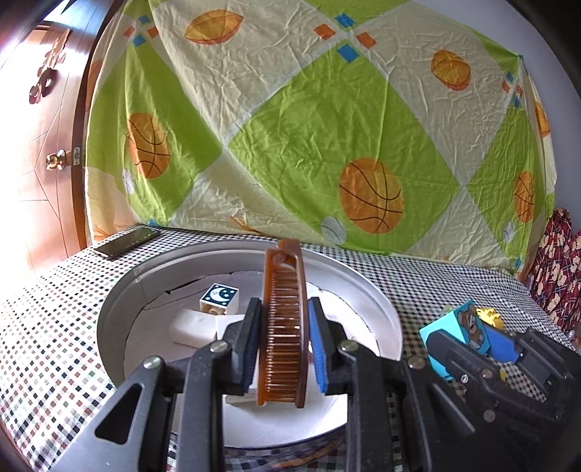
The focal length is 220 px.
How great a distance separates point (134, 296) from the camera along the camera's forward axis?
7.80 inches

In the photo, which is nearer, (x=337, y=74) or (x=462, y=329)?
(x=462, y=329)

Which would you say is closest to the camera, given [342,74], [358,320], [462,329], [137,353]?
[462,329]

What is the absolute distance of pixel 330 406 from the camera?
0.15m

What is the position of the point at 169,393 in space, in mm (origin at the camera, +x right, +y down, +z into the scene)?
(-43, 54, 62)

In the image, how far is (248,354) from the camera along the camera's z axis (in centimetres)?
7.9

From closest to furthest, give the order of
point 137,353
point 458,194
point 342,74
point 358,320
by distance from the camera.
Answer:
1. point 137,353
2. point 358,320
3. point 342,74
4. point 458,194

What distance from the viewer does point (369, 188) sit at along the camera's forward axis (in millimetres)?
421

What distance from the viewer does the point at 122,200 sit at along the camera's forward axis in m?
0.47

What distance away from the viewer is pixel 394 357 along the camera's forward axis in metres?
0.14

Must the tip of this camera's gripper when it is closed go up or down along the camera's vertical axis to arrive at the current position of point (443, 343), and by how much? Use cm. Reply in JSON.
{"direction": "down", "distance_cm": 2.0}

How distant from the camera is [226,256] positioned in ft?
0.99

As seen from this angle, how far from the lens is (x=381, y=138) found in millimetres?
375

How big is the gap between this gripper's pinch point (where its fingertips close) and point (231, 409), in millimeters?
101

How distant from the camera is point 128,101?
348mm

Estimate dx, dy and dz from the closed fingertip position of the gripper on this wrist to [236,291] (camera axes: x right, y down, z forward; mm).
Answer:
(-52, 14, 109)

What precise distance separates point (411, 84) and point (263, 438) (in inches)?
23.64

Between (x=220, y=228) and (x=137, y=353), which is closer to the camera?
(x=137, y=353)

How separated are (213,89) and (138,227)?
38.0cm

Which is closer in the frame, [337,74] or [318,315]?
[318,315]

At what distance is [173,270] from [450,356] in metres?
0.29

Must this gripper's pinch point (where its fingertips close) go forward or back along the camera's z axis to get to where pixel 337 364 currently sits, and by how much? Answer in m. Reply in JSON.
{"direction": "back", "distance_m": 0.057}

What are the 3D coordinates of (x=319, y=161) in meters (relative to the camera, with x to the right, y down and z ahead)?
(0.069, -0.170, 0.408)

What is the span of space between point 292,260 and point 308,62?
0.42 metres

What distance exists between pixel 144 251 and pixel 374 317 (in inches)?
16.13

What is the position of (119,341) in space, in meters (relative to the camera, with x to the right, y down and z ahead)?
(-0.154, 0.087, 0.152)

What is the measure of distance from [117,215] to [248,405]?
0.61 meters
